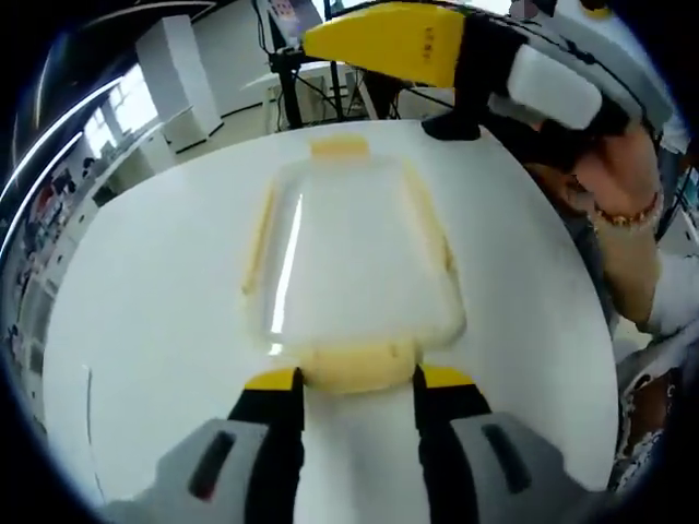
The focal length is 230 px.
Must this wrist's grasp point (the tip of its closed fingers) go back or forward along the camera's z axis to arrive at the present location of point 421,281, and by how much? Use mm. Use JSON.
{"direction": "forward", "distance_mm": 28}

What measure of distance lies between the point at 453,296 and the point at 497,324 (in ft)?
0.12

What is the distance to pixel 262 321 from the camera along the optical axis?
146mm

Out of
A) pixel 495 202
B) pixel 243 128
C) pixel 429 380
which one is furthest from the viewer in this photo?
pixel 243 128

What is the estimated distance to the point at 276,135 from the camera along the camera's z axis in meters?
0.34

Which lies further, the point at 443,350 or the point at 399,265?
the point at 399,265

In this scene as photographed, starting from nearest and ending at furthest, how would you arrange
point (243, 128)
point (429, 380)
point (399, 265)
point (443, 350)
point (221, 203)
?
point (429, 380), point (443, 350), point (399, 265), point (221, 203), point (243, 128)

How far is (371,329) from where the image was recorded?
137 millimetres

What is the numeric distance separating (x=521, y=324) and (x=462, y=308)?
0.05 metres

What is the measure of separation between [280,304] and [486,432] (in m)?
0.14

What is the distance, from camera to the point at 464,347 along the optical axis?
12.2 centimetres

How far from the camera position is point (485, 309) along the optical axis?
0.13m

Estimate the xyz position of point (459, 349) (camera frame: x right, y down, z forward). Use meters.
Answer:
(0.063, 0.053, 0.122)

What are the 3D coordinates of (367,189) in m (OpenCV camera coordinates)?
(0.012, -0.070, 0.216)

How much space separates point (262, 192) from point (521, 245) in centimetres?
26.4

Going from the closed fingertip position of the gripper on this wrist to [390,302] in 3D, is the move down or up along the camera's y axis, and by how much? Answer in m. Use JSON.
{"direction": "up", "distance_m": 0.024}

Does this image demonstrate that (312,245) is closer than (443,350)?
No

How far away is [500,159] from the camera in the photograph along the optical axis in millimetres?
238

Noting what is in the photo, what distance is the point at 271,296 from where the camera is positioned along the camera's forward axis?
0.517 feet

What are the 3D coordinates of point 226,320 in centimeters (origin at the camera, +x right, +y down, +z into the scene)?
(-9.6, 4.4, 14.9)

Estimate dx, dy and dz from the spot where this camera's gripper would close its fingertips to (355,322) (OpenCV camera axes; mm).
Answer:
(3, -12, 16)

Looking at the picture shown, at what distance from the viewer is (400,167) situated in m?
0.23

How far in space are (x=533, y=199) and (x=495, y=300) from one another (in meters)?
0.15

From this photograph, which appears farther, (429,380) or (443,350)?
(443,350)

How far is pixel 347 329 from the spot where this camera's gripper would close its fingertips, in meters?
0.02

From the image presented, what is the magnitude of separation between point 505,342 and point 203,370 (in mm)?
207

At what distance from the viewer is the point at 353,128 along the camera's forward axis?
1.035 ft
